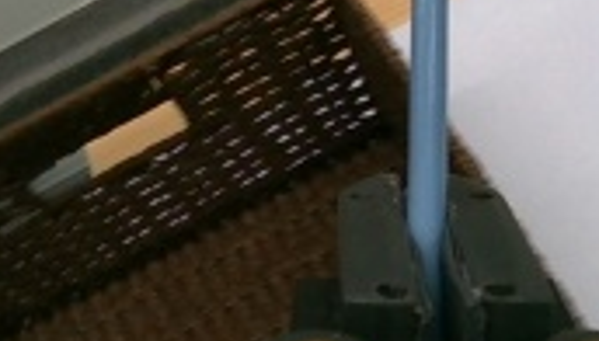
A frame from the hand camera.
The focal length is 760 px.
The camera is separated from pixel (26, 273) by 39.4 centimeters.
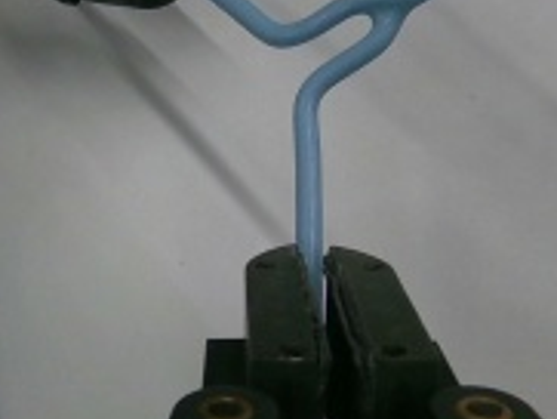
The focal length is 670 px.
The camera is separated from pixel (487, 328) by 15.0 centimeters.
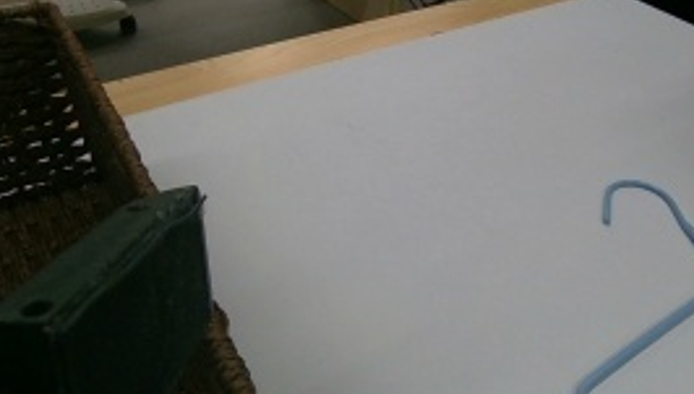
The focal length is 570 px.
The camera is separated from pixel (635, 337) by 28.9 centimeters.
